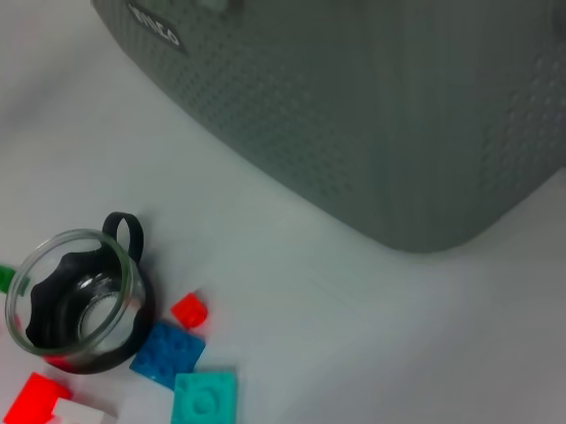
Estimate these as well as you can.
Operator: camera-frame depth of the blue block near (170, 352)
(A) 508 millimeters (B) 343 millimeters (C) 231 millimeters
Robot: (B) 343 millimeters
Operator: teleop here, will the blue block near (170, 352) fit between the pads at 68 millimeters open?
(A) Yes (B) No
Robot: (A) Yes
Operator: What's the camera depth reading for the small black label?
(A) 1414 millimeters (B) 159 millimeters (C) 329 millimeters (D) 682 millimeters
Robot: (C) 329 millimeters
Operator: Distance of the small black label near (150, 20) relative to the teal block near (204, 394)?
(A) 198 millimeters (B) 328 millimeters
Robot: (A) 198 millimeters
